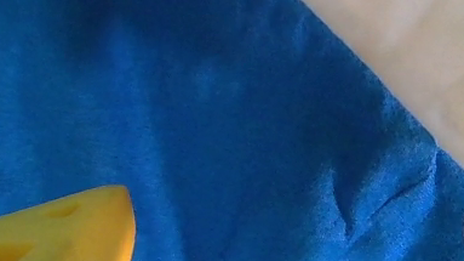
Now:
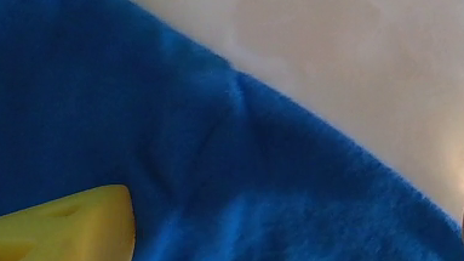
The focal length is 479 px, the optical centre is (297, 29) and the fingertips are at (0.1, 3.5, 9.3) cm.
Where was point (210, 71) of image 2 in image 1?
[418, 143]
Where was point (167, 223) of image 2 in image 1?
[336, 252]
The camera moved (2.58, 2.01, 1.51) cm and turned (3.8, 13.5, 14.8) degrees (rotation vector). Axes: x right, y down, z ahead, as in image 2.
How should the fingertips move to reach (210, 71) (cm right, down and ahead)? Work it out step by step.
In image 1: (418, 143)
Lens distortion: small
Without the rotation = (418, 143) rotated by (-3.8, -13.5, -14.8) degrees = (333, 152)
Disparity in x = 333 - 210 = 123 px
Pixels from centre = 333 - 297 = 36 px
Depth = (focal length * move right - pixels from centre * move ahead) / disparity = (479 * 2.58 - 36 * 1.51) / 123 = (1235.82 - 54.36) / 123 = 1181.46 / 123 = 9.6 cm
Right of the camera = (x - centre x) * depth / focal length = (210 - 297) * 9.6 / 479 = -1.7 cm
Down from the camera = (y - centre y) * depth / focal length = (71 - 29) * 9.6 / 479 = 0.8 cm
From the fingertips = (right, down, depth) - fingertips = (-1.7, 0.8, 9.6) - (0.1, 3.5, 9.3) = (-1.8, -2.7, 0.3) cm
If I closed now, would that point be between the fingertips? no
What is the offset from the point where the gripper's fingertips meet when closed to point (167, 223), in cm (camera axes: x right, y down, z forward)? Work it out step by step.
In image 1: (336, 252)
Lens distortion: small
Without the rotation = (336, 252) rotated by (-3.8, -13.5, -14.8) degrees = (285, 287)
Disparity in x = 285 - 167 = 118 px
Pixels from centre = 285 - 297 = -12 px
Depth = (focal length * move right - pixels from centre * move ahead) / disparity = (479 * 2.58 - (-12) * 1.51) / 118 = (1235.82 - (-18.12)) / 118 = 1253.94 / 118 = 10.6 cm
Right of the camera = (x - centre x) * depth / focal length = (167 - 297) * 10.6 / 479 = -2.9 cm
Down from the camera = (y - centre y) * depth / focal length = (223 - 29) * 10.6 / 479 = 4.3 cm
From the fingertips = (right, down, depth) - fingertips = (-2.9, 4.3, 10.6) - (0.1, 3.5, 9.3) = (-3.0, 0.8, 1.3) cm
If I closed now, would that point be between the fingertips? maybe
